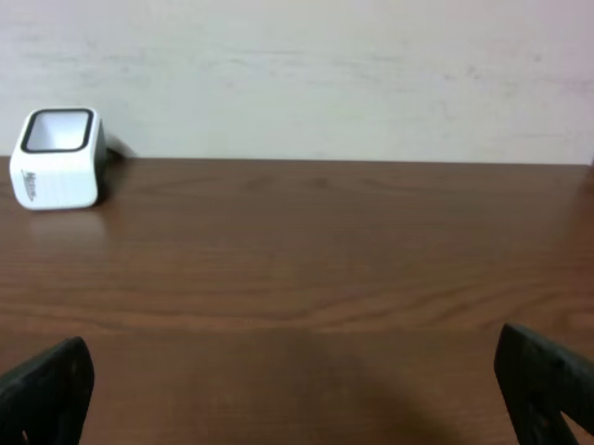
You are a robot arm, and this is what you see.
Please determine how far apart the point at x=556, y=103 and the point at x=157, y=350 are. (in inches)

about 25.1 in

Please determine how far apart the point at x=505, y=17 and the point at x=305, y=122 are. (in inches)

about 11.7 in

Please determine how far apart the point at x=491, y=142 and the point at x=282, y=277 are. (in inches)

about 17.2 in

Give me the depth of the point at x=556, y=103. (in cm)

about 60.3 cm

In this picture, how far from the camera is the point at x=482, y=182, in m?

about 0.583 m

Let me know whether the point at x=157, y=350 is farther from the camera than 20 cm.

yes

